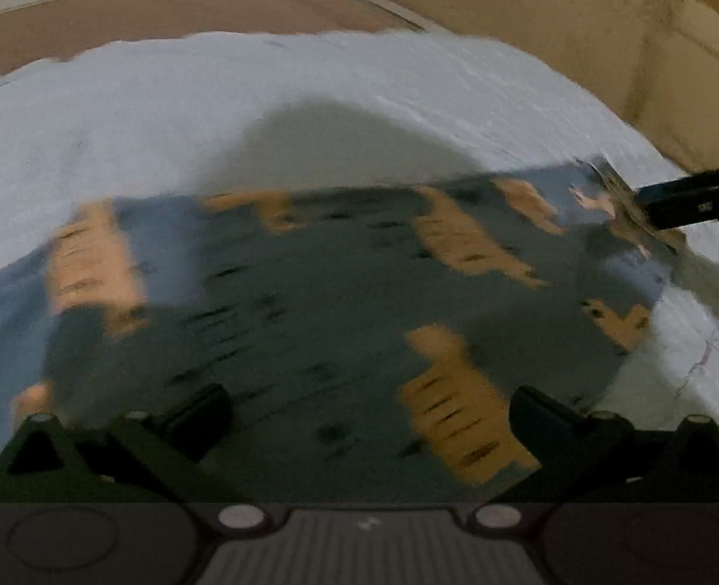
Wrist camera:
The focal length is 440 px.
- Let me know the depth of the pants at <343, 300>. [inches] Number only.
= 8.0
- How much distance separates the camera from the pale blue bedsheet at <131, 123> (inches)? Number only.
= 10.4
- Report the depth value at the point at <91, 305>. [inches] Number only.
= 6.7
- So how far away from us is the point at <689, 189> in this picture (inches)? Number only.
= 6.2
- Order the point at <496, 90> and the point at <156, 318> by distance to the camera: which is closest?
= point at <156, 318>
- Ranking the point at <558, 326> and the point at <46, 250> by distance from the camera, which comes out farther?
= point at <558, 326>
- Depth reading at the point at <268, 389> (inches)? Number only.
= 6.5
